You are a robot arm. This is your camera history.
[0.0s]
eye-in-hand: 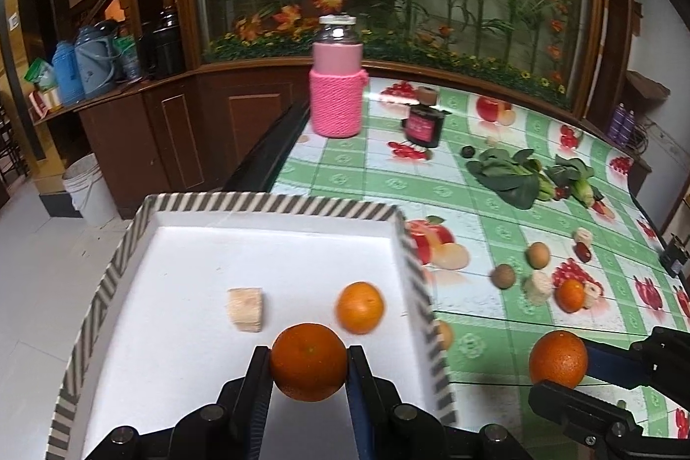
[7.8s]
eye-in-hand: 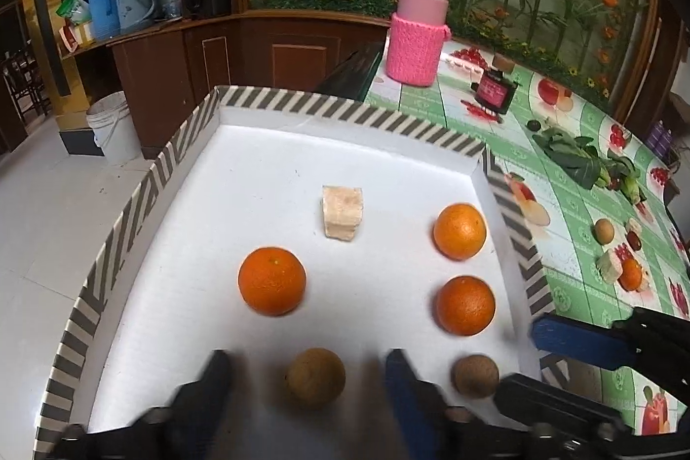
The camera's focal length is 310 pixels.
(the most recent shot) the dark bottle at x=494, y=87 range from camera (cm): 31.4
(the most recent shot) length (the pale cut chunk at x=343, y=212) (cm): 3.0
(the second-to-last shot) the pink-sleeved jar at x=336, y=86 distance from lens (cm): 35.1
